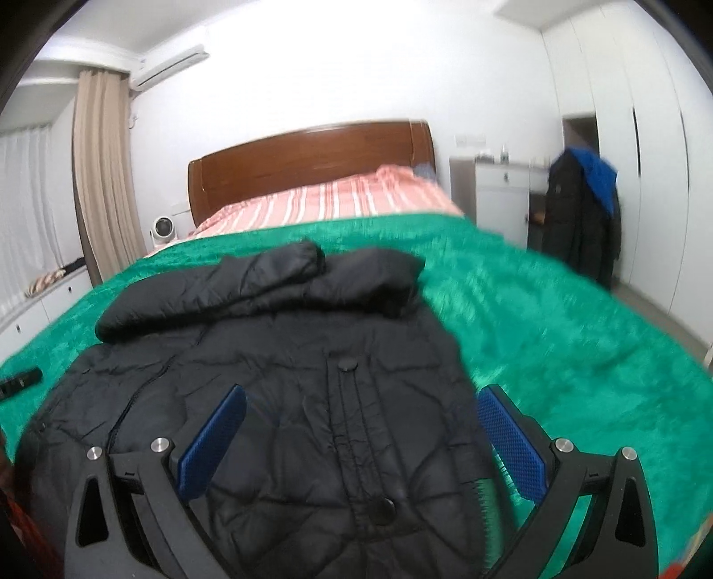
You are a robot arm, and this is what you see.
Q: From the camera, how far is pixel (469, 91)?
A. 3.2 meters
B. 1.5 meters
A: B
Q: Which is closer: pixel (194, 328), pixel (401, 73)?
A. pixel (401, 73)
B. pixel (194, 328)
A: B
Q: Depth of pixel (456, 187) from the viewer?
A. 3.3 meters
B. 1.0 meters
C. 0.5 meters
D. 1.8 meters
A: D
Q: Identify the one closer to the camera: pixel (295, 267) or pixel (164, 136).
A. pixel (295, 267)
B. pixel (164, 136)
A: A
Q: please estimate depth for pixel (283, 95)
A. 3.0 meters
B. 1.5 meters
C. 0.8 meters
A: B
